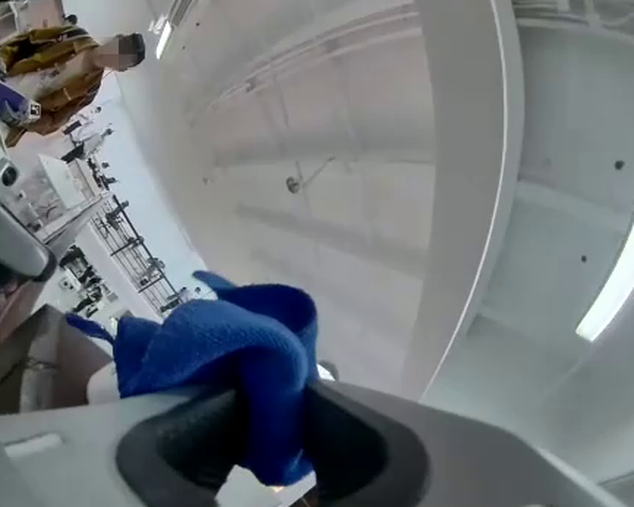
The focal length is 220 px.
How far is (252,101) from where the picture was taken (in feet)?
10.222

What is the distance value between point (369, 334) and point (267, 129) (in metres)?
4.254

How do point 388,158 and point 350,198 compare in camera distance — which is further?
point 350,198

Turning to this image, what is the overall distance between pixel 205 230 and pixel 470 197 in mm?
6191

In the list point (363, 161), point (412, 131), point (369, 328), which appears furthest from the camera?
point (369, 328)

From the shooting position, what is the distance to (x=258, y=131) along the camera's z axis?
342.7cm

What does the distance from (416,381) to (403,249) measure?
1.805 meters

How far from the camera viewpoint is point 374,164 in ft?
8.239

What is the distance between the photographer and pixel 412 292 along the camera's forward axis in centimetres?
313.1

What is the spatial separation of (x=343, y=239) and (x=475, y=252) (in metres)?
2.829

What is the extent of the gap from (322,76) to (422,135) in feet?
4.253

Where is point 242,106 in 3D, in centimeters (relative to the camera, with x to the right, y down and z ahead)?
(-118.6, -255.8, 330.1)

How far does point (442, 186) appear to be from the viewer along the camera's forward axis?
2.339 feet

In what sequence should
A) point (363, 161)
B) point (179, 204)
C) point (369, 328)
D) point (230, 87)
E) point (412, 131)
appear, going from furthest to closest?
point (179, 204), point (369, 328), point (230, 87), point (363, 161), point (412, 131)

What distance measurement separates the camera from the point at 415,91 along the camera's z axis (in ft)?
5.814

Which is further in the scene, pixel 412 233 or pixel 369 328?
pixel 369 328

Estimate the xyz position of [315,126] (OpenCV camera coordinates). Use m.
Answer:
(0.022, -1.654, 2.724)

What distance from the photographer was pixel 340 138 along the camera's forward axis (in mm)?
2605

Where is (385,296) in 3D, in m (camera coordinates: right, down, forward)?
(1.131, 0.689, 3.566)

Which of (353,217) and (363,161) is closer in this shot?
(363,161)

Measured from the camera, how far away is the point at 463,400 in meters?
2.055

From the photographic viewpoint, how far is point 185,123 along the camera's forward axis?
4.280m

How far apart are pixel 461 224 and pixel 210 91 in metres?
4.854
